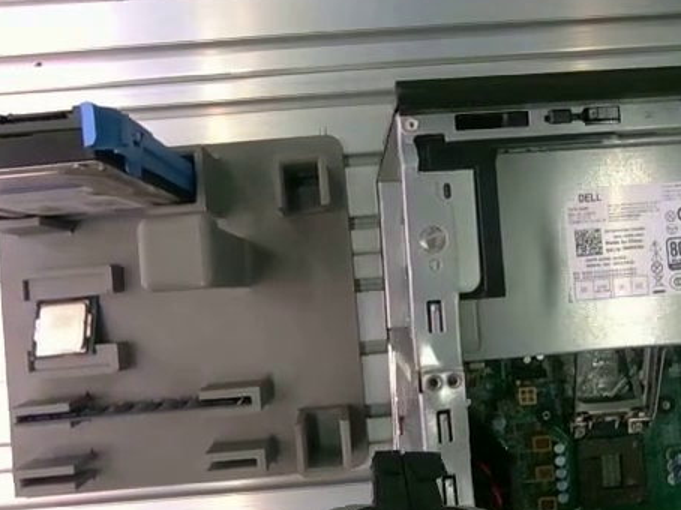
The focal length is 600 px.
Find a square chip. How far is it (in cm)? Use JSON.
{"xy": [611, 464], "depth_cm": 35.8}
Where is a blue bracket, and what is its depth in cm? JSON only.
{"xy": [110, 131], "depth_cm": 22.0}
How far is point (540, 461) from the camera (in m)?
0.357
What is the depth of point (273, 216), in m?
0.371
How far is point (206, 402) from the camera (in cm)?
35.2
